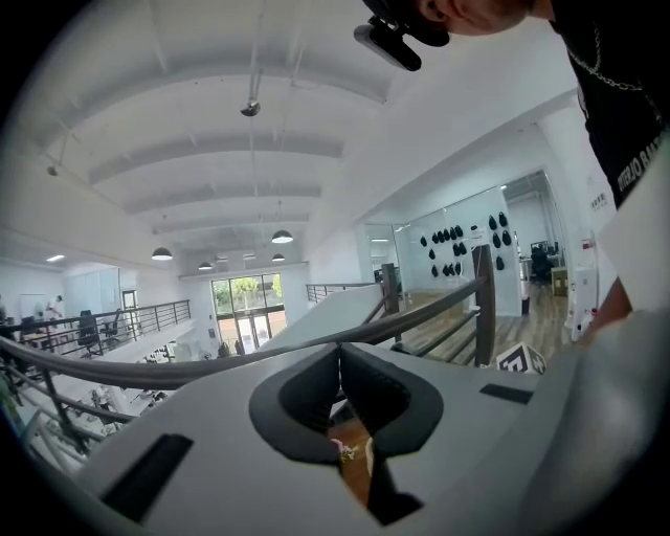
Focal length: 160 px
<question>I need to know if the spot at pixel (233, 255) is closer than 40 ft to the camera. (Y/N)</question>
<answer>Y.</answer>
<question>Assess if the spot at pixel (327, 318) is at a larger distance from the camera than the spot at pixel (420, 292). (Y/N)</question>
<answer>N.</answer>
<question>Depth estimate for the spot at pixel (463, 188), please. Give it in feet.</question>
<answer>7.7 ft.</answer>
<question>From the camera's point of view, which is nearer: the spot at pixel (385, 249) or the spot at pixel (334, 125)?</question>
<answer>The spot at pixel (334, 125).</answer>
